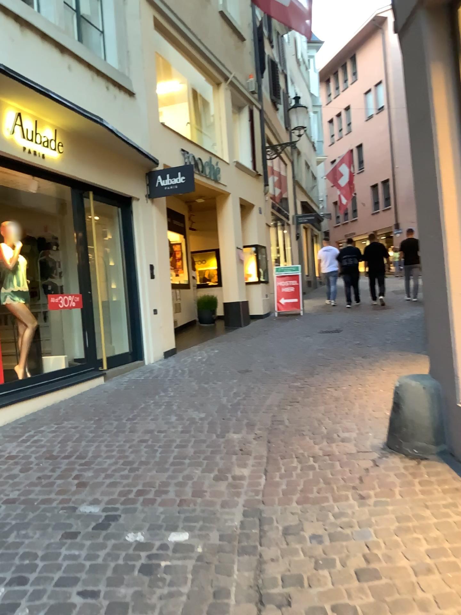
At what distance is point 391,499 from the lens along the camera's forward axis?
260cm

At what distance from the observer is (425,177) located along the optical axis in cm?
300

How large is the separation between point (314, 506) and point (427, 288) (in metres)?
1.49

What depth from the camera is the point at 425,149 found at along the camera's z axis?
2980 mm

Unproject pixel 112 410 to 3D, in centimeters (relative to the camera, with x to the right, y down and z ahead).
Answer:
(-104, 98, 457)

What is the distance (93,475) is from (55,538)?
2.43 feet

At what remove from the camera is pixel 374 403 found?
4172 mm

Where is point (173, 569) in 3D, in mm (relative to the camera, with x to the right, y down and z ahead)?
(-238, 1131, 2166)

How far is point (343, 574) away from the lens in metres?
2.06

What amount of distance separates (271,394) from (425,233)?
7.52 feet

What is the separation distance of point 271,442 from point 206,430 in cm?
58

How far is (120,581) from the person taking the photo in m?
2.09

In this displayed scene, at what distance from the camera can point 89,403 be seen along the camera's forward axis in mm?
4855

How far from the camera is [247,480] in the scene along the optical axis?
3.01m

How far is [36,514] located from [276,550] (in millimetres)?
1317

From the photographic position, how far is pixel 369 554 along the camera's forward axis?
2.16 meters

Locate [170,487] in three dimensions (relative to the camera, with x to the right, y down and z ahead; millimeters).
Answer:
(-342, 1084, 2984)

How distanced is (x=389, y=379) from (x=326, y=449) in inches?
68.4
